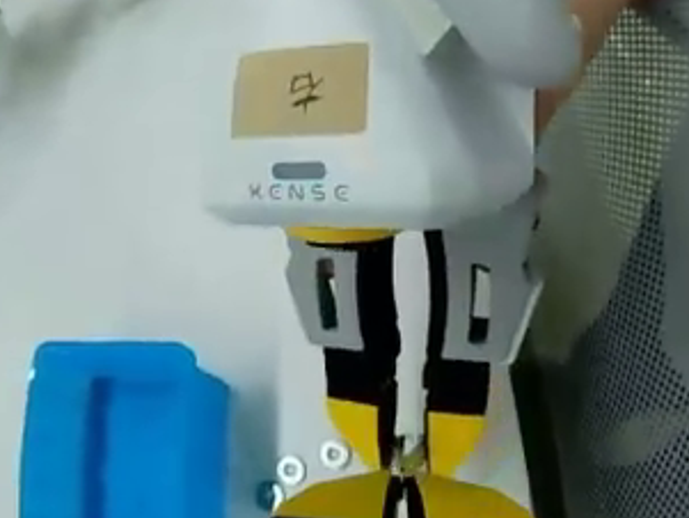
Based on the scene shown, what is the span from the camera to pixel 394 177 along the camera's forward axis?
0.234ft

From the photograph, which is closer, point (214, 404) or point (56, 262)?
point (214, 404)

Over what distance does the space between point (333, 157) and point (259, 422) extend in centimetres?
21.1

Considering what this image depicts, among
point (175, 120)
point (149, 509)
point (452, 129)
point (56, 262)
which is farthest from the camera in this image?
point (175, 120)

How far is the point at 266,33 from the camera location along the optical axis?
0.07m

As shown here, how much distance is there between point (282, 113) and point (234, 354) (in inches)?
8.63

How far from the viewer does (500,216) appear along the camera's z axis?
13.1 centimetres

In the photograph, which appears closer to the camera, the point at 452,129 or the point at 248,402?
the point at 452,129

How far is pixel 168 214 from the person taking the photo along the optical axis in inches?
13.18

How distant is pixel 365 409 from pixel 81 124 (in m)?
0.42

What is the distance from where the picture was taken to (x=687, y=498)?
16.8 centimetres

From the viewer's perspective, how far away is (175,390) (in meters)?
0.27

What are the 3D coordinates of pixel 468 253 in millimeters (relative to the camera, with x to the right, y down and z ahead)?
(36, -2, 138)

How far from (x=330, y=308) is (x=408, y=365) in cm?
9.5

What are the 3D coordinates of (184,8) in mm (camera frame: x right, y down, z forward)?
(-194, -283, 483)

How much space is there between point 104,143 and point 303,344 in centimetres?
28.5

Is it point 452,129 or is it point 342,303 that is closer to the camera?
point 452,129

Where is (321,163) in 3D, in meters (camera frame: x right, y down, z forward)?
(-0.004, -0.015, 0.074)

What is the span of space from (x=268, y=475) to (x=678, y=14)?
0.979 feet

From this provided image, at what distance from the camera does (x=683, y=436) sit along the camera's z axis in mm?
180

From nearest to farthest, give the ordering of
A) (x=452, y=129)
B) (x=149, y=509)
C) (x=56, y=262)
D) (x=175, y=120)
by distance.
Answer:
(x=452, y=129) < (x=149, y=509) < (x=56, y=262) < (x=175, y=120)

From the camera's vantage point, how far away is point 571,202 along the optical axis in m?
0.26

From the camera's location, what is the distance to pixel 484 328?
14.9 centimetres
